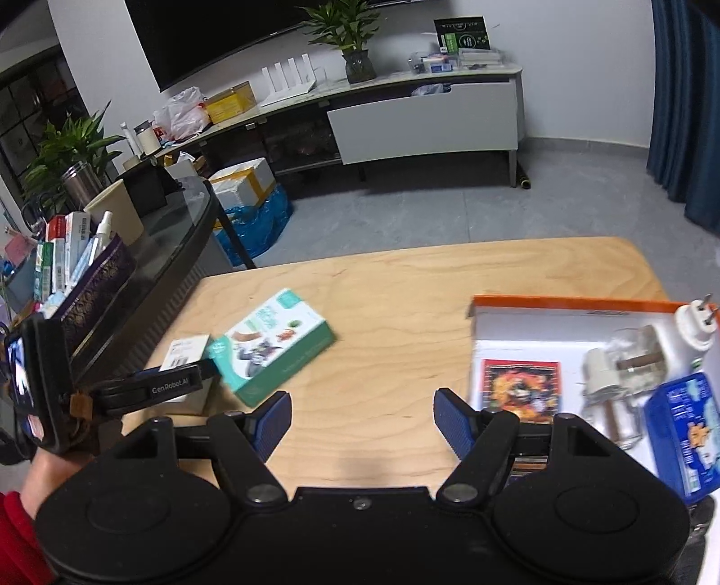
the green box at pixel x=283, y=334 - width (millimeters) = 98
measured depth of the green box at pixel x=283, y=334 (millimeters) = 279
